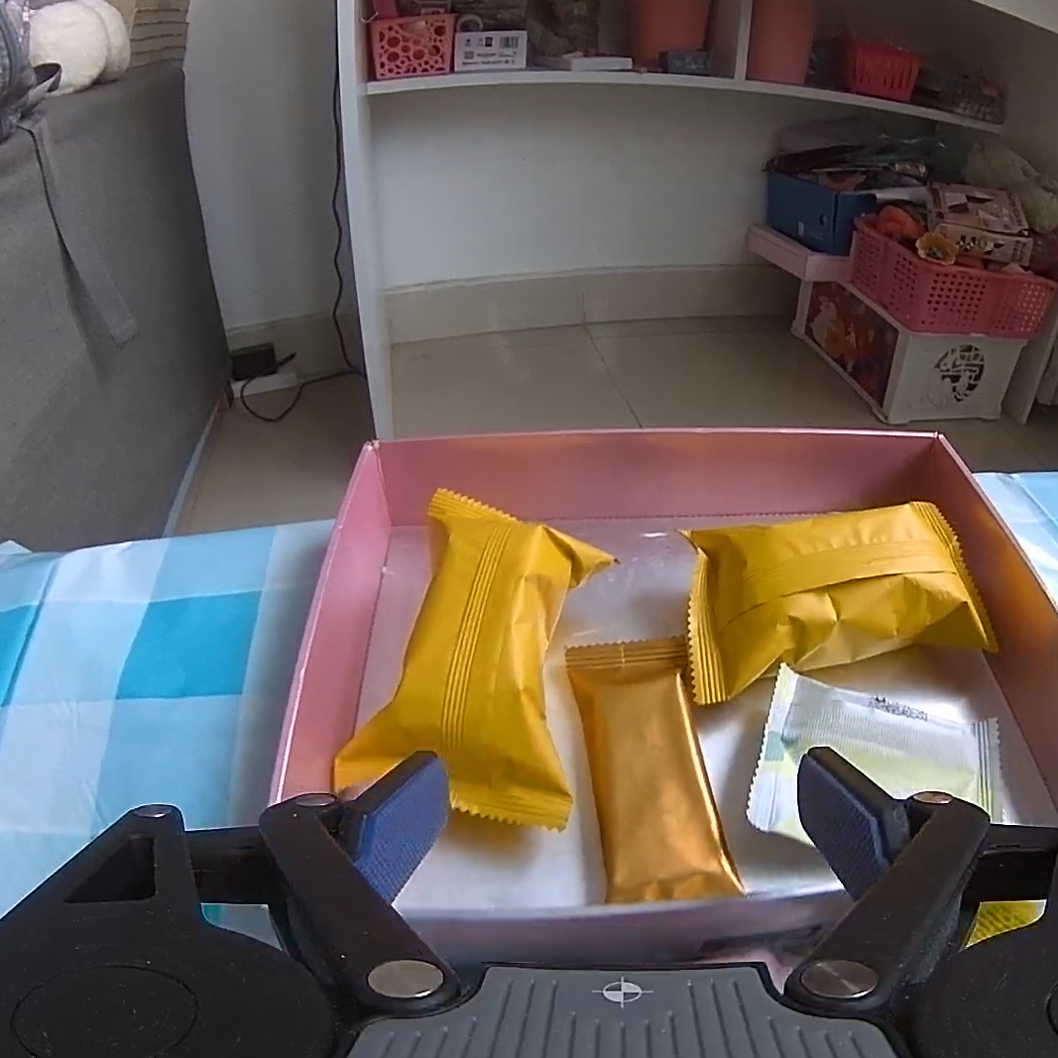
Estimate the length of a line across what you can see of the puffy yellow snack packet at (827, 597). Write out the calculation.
True size: about 5.3 cm
Endpoints: (812, 517), (841, 665)
Size in the image = sqrt((841 - 812)^2 + (665 - 517)^2) = 151 px
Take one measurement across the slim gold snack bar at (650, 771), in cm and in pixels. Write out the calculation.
True size: about 3.4 cm
Endpoints: (591, 782), (703, 763)
Size in the image = sqrt((703 - 591)^2 + (782 - 763)^2) = 114 px
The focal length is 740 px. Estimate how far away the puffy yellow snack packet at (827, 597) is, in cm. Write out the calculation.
Distance from the camera = focal length * true size / size in the image = 740 * 5.3 / 151 = 26.0 cm
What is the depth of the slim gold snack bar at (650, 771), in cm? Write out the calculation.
Distance from the camera = focal length * true size / size in the image = 740 * 3.4 / 114 = 22.1 cm
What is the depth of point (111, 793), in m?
0.20
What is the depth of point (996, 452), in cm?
98.6
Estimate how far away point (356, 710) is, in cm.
23.6
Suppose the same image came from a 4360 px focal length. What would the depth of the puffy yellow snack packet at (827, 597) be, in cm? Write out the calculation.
Distance from the camera = focal length * true size / size in the image = 4360 * 5.3 / 151 = 153.0 cm
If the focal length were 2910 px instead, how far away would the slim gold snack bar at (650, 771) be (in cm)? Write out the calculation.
Distance from the camera = focal length * true size / size in the image = 2910 * 3.4 / 114 = 86.8 cm
